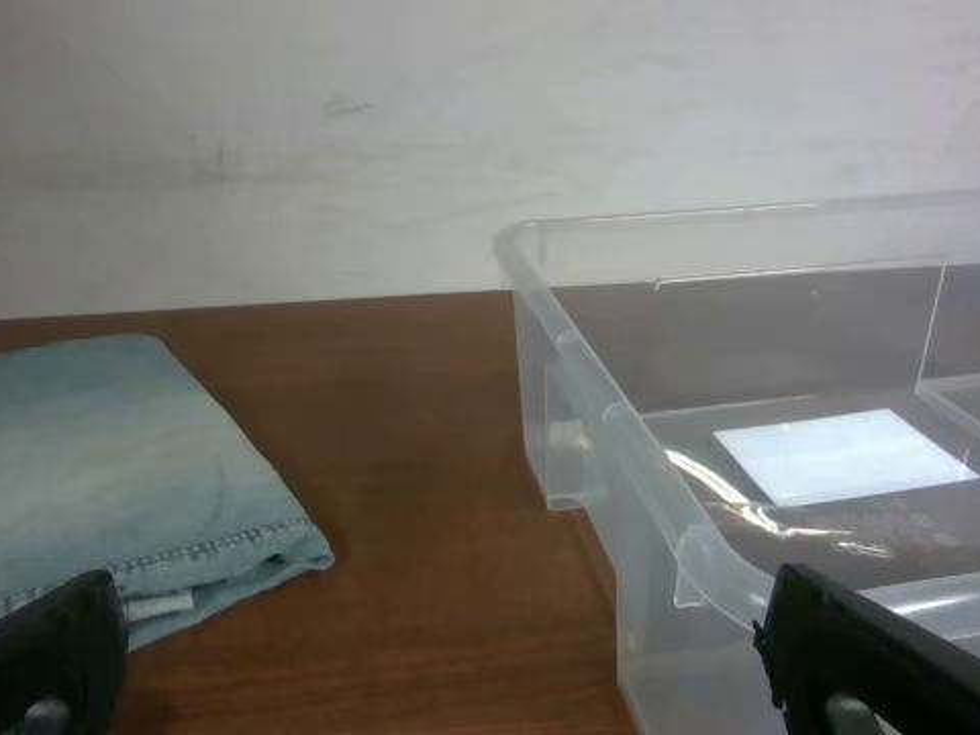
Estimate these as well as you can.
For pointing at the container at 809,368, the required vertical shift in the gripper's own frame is down.
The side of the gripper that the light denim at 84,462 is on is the left.
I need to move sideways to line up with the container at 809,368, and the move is 23.5 cm to the right.
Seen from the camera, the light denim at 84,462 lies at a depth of 34.4 cm.
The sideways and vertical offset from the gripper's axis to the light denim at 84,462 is 19.1 cm to the left and 12.3 cm down.
